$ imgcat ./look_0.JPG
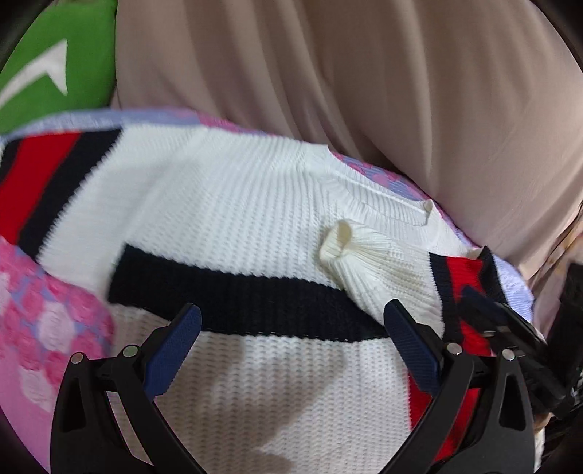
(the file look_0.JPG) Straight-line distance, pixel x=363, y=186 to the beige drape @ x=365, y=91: 0.123 m.
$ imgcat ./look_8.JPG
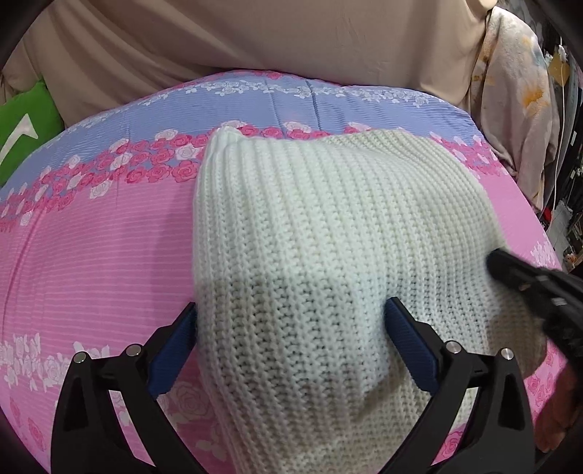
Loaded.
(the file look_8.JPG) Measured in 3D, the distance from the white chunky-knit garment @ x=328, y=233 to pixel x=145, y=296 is 0.138 m.
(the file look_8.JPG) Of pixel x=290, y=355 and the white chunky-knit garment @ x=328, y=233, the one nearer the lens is pixel x=290, y=355.
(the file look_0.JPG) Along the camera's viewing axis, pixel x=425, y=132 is 0.222 m out.
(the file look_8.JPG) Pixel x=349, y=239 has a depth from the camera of 0.098 m.
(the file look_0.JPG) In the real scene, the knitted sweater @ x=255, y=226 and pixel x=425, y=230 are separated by 0.249 m, point to point.
